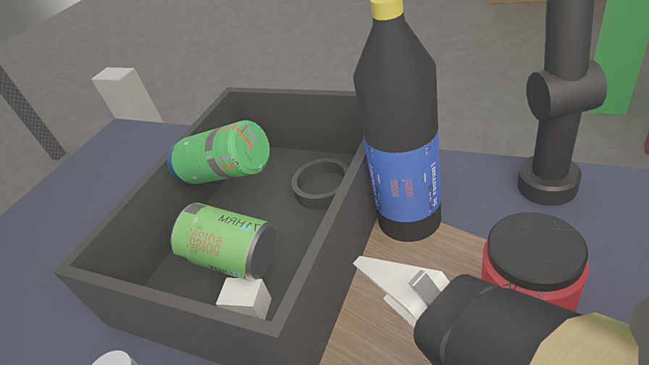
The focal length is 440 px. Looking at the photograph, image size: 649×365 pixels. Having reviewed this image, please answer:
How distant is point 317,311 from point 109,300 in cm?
24.3

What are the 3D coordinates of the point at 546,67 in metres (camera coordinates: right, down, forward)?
(0.250, -0.129, 0.495)

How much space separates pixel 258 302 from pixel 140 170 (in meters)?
0.45

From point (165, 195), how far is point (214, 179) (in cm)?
9.2

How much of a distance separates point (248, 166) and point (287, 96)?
0.20 m

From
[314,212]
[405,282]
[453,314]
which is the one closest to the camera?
[453,314]

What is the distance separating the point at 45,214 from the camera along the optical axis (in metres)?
0.80

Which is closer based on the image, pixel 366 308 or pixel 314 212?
pixel 366 308

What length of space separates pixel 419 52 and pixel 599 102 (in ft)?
0.73

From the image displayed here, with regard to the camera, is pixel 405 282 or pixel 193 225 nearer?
pixel 405 282

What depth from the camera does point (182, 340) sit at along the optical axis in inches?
19.84

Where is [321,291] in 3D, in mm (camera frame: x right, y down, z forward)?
(-3, 117, 472)

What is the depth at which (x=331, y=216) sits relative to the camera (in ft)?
1.60

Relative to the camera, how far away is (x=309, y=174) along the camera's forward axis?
0.72 metres

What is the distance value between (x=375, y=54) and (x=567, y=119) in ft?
0.81

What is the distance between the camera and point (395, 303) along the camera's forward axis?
14.41 inches

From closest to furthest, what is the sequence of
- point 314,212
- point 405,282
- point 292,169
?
point 405,282
point 314,212
point 292,169

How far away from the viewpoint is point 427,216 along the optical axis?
56.6 centimetres

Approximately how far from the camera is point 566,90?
1.583ft

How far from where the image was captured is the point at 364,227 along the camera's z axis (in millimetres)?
586

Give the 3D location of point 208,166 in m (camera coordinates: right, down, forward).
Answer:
(-0.152, -0.020, 0.577)

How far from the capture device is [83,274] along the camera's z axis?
1.636 feet

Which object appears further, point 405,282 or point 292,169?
point 292,169
